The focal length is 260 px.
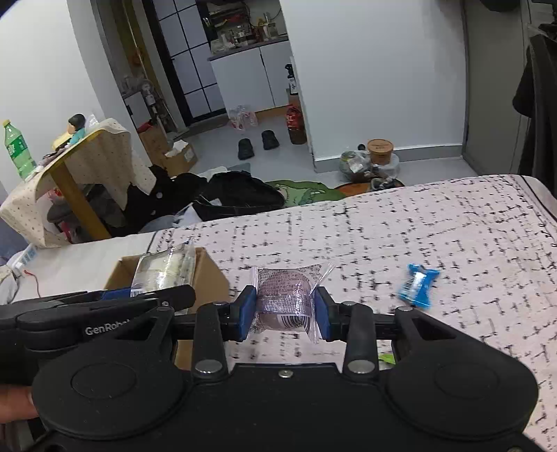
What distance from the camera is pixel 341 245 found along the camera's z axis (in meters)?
0.393

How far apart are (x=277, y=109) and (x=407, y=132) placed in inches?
57.44

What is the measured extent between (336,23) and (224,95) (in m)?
1.647

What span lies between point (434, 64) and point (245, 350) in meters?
1.449

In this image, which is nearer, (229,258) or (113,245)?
(229,258)

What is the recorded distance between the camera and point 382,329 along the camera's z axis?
85mm

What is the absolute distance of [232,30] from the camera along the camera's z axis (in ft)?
6.781

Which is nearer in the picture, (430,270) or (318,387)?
(318,387)

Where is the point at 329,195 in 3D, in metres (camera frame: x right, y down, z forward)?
(0.216, -0.167, 1.260)

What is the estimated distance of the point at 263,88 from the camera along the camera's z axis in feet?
7.273

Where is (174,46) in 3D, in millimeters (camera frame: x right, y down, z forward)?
(-1293, -2126, 2268)

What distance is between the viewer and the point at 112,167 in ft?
3.217

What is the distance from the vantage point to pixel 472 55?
83.6cm

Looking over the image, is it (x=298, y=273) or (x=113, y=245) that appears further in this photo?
(x=113, y=245)

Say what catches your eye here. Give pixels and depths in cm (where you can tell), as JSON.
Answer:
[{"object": "cloth-covered table", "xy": [87, 156], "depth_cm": 93.0}, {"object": "green bottle", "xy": [16, 146]}, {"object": "blue snack packet", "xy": [418, 285], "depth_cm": 27.5}, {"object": "box", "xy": [209, 275], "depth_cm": 30.5}]

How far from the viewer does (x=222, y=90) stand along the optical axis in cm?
223.3

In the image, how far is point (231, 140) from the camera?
2.150 meters

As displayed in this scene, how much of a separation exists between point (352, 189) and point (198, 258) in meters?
1.046
